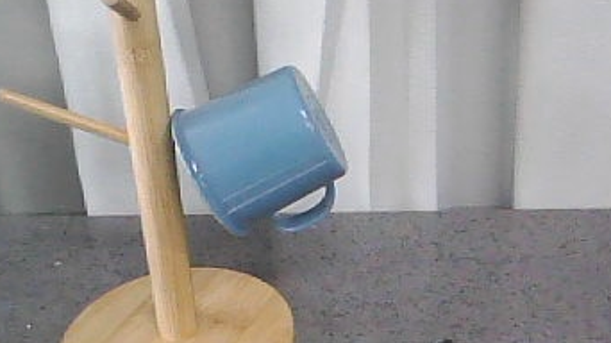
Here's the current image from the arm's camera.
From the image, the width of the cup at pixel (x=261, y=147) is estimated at 0.074 metres.
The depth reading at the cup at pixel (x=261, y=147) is 0.444 metres.
